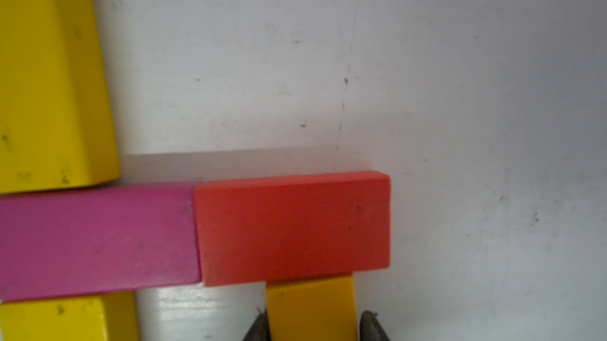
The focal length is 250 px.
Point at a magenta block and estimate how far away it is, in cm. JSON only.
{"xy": [108, 238], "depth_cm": 6.7}
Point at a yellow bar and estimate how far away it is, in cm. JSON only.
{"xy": [302, 332], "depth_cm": 7.3}
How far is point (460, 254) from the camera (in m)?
0.096
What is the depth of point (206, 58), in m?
0.073
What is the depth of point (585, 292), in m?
0.106
